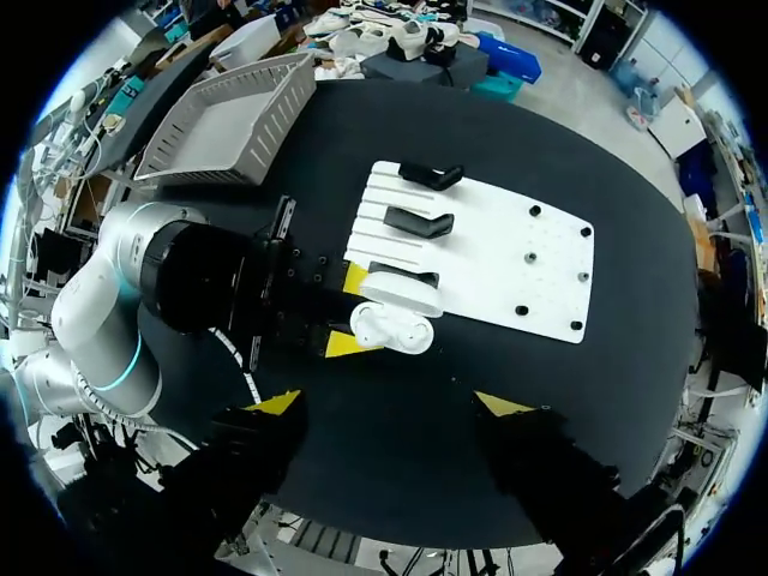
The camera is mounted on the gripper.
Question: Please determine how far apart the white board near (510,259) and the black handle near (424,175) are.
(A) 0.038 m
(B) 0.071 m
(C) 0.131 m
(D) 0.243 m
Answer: (C) 0.131 m

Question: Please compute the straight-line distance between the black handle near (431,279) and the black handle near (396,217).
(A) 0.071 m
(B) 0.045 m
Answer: (A) 0.071 m

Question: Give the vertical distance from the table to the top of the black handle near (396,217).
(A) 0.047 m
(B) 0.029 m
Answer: (A) 0.047 m

